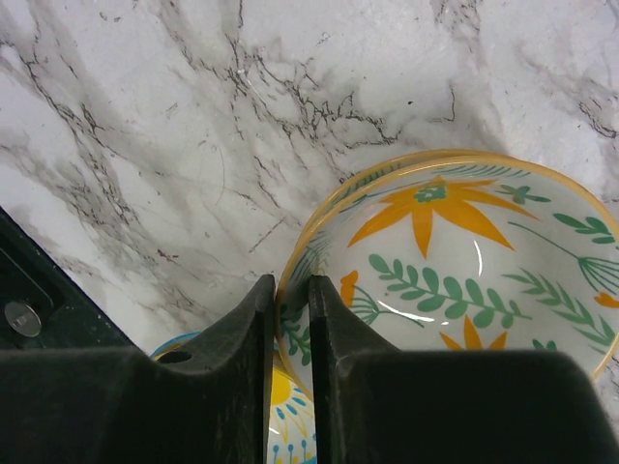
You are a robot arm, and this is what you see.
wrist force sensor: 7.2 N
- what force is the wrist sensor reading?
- 7.2 N
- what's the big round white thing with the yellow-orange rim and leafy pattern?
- it's a bowl decorated with flowers and leaves.
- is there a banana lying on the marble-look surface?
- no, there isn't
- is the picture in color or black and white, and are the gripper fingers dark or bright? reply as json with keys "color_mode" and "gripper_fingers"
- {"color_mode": "color", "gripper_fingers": "dark"}
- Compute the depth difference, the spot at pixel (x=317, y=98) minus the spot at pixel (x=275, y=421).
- Approximately -5.1 centimeters
